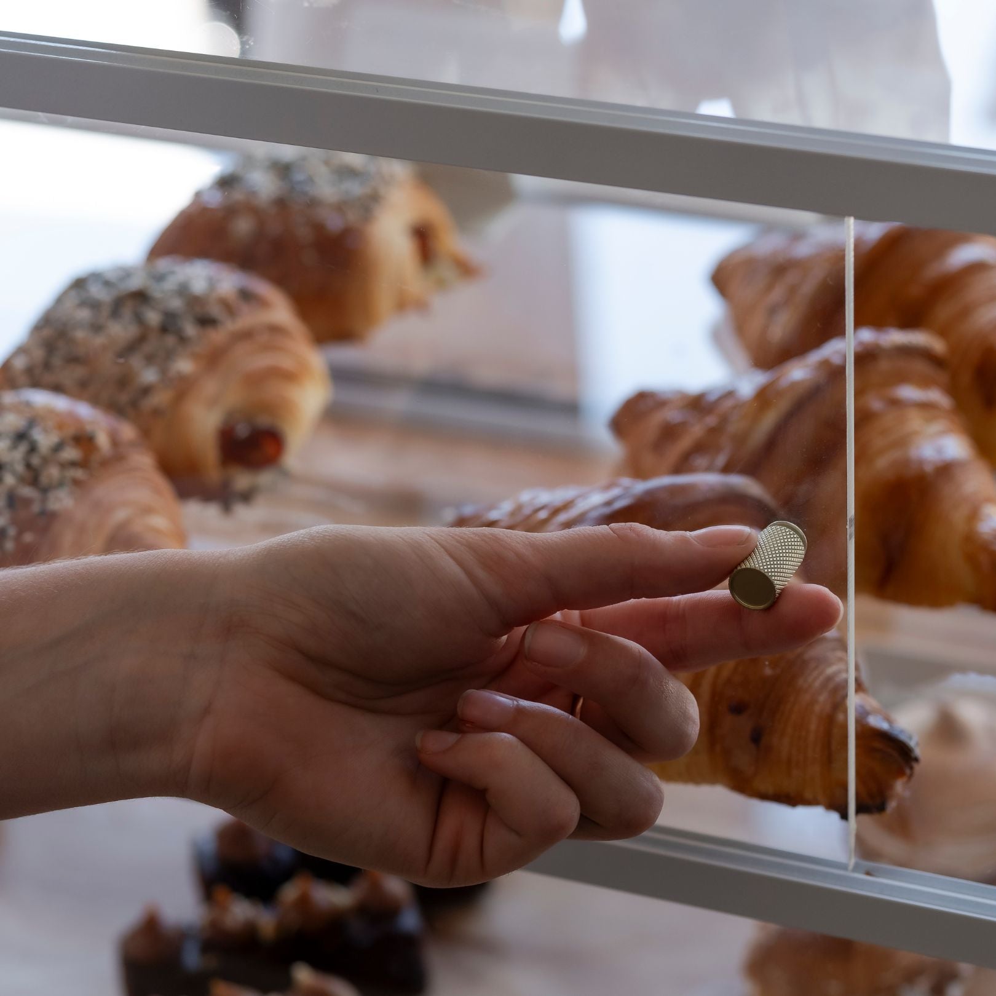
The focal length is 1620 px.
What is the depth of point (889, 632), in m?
0.62
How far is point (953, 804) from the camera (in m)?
0.54
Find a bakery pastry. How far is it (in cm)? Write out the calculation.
Location: (741, 696)
Opposite edges: (594, 489), (869, 812)
Span in the image = √((869 - 594)² + (812 - 489)²) = 424 px
True span ≈ 13.0 cm
Depth = focal length × true span / span in the image = 1620 × 13.0 / 424 = 49.7 cm
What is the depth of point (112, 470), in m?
0.62
